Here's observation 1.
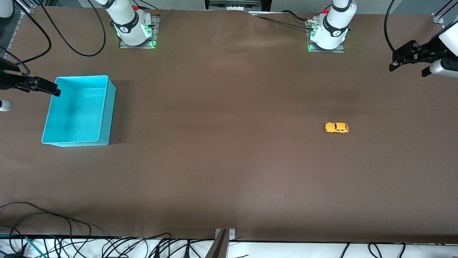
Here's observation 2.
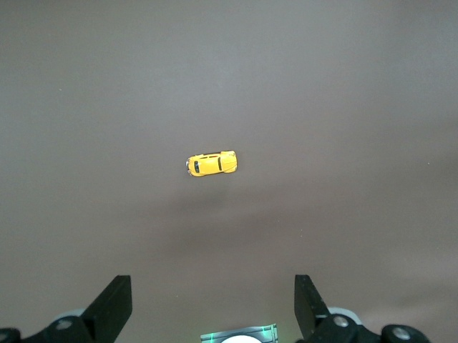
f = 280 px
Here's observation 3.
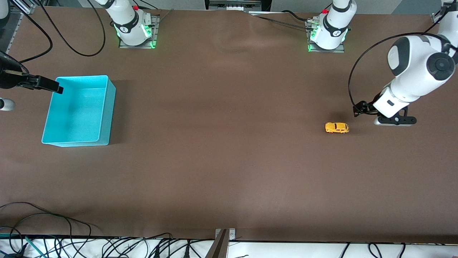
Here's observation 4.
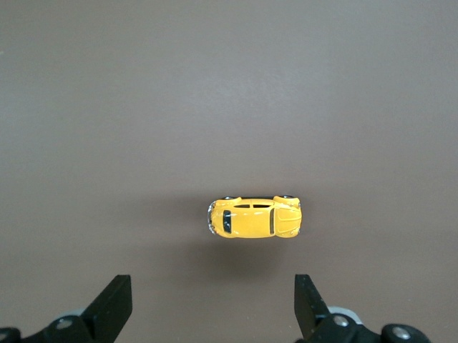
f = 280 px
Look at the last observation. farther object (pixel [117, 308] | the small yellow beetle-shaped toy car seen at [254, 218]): the small yellow beetle-shaped toy car seen at [254, 218]
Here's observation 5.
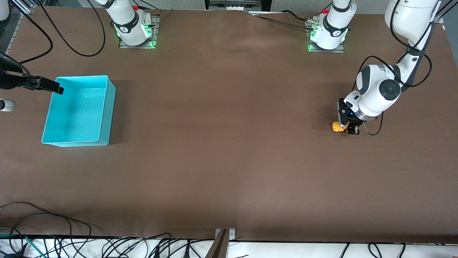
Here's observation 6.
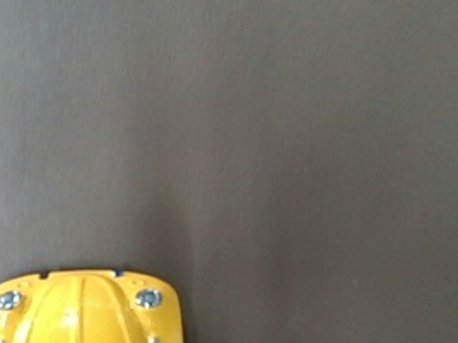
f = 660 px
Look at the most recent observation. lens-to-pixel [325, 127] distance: 163 mm
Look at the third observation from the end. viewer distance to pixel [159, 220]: 343 mm
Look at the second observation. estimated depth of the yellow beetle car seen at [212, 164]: 593 mm
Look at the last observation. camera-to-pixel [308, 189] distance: 163 mm
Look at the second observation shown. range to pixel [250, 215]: 651 mm
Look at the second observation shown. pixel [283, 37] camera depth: 586 mm
